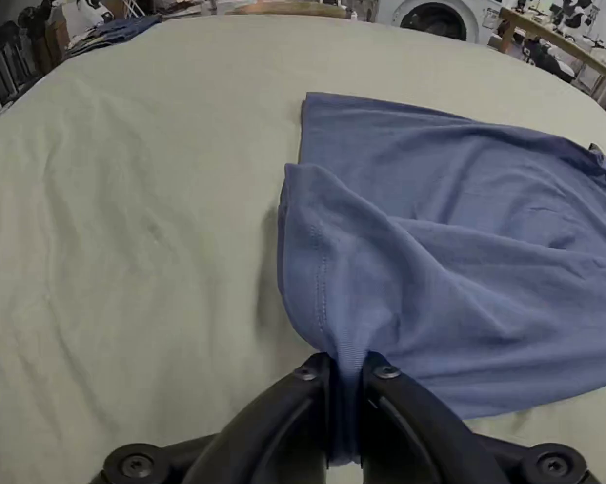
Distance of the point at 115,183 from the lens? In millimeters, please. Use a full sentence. The point at 115,183 sits 224 millimetres from the camera.
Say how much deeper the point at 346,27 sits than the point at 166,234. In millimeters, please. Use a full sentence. Behind the point at 166,234, at a greater camera distance, sits the point at 346,27, by 395 millimetres.
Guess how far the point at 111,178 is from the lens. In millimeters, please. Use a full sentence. The distance between the lens and the point at 111,178 is 229 millimetres.
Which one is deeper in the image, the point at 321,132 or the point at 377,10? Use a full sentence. Comparing how far the point at 377,10 and the point at 321,132 are from the camera, the farther is the point at 377,10.
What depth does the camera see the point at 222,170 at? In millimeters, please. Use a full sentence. The z-distance from the camera to the point at 222,170 is 234 millimetres.
